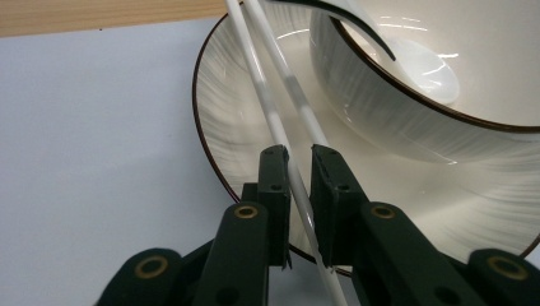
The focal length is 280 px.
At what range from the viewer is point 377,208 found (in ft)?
0.238

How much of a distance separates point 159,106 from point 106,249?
0.078 m

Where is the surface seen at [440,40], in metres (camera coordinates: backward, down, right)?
(-0.145, -0.060, 0.090)

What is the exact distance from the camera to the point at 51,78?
0.156 meters

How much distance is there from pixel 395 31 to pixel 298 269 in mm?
131

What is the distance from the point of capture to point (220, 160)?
4.68 inches

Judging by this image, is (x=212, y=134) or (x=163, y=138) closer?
(x=212, y=134)

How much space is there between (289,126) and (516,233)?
4.31 inches

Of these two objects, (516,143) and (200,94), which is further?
(200,94)

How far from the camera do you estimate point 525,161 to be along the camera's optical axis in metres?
0.136

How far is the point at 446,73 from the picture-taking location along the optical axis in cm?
14.7

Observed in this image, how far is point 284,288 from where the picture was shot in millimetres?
120

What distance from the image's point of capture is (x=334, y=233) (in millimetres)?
77

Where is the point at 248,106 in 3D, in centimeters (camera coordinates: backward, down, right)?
(-15.0, -2.5, -1.2)

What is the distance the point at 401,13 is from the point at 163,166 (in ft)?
0.478

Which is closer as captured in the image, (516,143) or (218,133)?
(516,143)

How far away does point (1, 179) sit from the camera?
5.06 inches

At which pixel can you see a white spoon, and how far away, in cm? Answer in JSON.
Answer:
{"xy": [422, 64], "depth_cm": 14.6}
